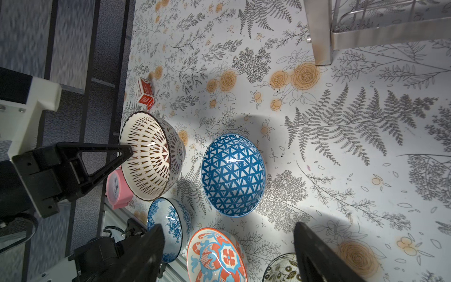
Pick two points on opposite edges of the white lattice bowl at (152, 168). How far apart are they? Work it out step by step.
Physical size ≈ 11.2 cm
Opposite edges: (137, 197), (160, 119)
Size in pixels = √((160 - 137)² + (197 - 119)²) = 81 px
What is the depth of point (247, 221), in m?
0.282
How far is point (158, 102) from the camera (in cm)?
45.6
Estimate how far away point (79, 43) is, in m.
0.494
